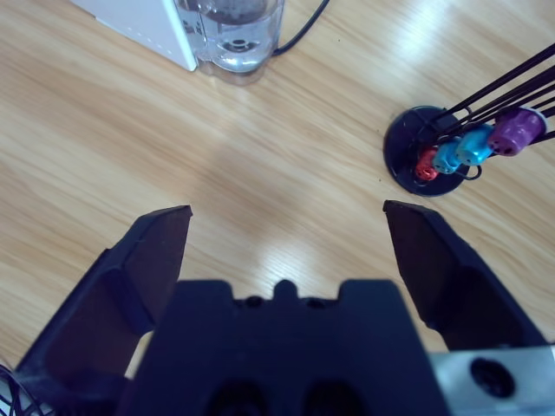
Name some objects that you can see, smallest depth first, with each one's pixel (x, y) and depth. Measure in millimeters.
1. purple coffee capsule: [514, 130]; 180 mm
2. blue coffee capsule: [473, 149]; 213 mm
3. white coffee machine: [233, 41]; 227 mm
4. blue coffee capsule: [446, 161]; 243 mm

